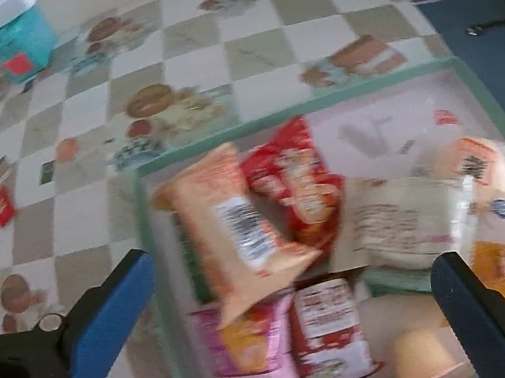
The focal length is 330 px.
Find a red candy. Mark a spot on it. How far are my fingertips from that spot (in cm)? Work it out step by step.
Where the fingertips would meet: pixel (293, 246), depth: about 12.9 cm
Red candy: pixel (285, 170), depth: about 21.2 cm
Ahead = object depth - fingertip depth = 21.2 - 12.9 = 8.3 cm
Right of the fingertips: about -0.4 cm
Down from the fingertips: about -2.6 cm
Total distance = sqrt(ahead^2 + right^2 + down^2) = sqrt(8.3^2 + (-0.4)^2 + (-2.6)^2) = 8.7 cm
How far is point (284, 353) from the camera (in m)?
0.165
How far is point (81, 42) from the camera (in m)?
0.369
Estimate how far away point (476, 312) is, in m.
0.070
